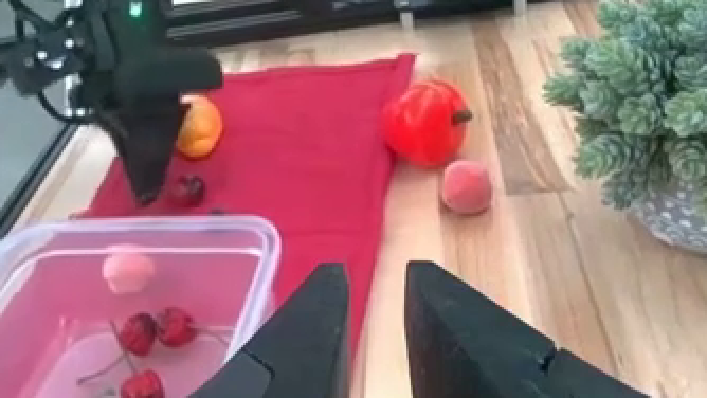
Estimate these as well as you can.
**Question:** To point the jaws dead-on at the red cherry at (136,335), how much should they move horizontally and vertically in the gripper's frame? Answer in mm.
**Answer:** left: 108 mm, down: 166 mm

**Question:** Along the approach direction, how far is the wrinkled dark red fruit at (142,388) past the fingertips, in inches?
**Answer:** about 7.4 in

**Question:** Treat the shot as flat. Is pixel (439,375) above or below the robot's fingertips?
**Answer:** below

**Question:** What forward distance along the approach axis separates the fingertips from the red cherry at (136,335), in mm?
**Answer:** about 229 mm

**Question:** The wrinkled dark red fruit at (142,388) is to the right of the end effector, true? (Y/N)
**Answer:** N

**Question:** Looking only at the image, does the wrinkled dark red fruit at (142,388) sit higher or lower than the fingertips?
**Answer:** lower

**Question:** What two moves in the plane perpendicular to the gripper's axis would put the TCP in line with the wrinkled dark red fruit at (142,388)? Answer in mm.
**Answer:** left: 95 mm, down: 170 mm

